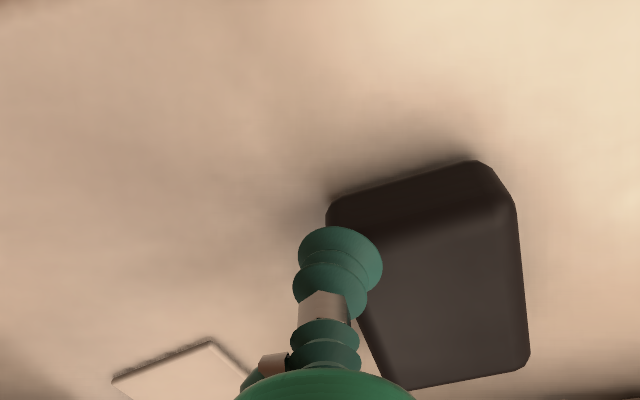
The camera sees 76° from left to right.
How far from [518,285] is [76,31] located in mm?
143

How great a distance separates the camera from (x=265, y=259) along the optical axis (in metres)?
0.155

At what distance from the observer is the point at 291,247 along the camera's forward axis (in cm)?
15.1

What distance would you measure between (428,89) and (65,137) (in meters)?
0.110

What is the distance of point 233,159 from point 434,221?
0.211ft

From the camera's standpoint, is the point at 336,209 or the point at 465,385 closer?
the point at 336,209

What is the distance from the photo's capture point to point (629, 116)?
0.123 meters

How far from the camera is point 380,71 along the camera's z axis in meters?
0.115

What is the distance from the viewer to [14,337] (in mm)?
180

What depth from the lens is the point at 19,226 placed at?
146 mm

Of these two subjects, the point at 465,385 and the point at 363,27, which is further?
the point at 465,385

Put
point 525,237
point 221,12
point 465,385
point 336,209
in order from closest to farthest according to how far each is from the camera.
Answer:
point 221,12 < point 336,209 < point 525,237 < point 465,385

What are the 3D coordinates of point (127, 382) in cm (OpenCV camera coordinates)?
(-9.0, 8.5, 19.2)

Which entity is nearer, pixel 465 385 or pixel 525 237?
pixel 525 237

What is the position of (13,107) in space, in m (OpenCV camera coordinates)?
(-0.090, -0.027, 0.121)

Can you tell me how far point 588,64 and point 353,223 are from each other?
0.079 metres

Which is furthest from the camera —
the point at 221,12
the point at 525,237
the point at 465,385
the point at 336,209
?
the point at 465,385

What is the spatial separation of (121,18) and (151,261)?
0.086 m

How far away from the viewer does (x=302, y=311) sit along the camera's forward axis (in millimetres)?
99

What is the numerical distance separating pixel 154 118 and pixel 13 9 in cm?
4.3

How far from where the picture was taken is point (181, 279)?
0.161 metres

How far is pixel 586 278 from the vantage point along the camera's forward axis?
16.0 cm

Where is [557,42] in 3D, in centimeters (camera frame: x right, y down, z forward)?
(6.4, -4.2, 11.1)
